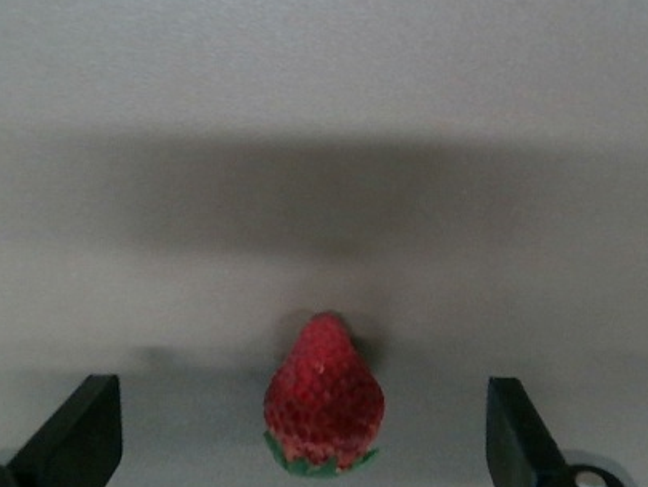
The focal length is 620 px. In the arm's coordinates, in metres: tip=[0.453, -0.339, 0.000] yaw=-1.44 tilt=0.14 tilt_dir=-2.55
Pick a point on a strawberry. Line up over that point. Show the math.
Strawberry: pixel (324, 398)
Spot straight below the gripper: (305, 390)
Gap right in the image ≈ 0.005 m
Gap up in the image ≈ 0.004 m
Image right, in the arm's axes = (cos(yaw), sin(yaw)) = (cos(-1.44), sin(-1.44)) = (0.130, -0.991)
Image up, in the arm's axes = (-sin(yaw), cos(yaw)) = (0.991, 0.130)
Move = gap right × image right + gap up × image up = 0.005 × (0.130, -0.991) + 0.004 × (0.991, 0.130) = (0.005, -0.004) m
Goal = tip + move = (0.453, -0.339) + (0.005, -0.004) = (0.458, -0.343) m
Distance to move = √(0.005² + (-0.004)²) = 0.006 m
Lined up before the move (within 0.02 m)? 0.006 < 0.02, so yes
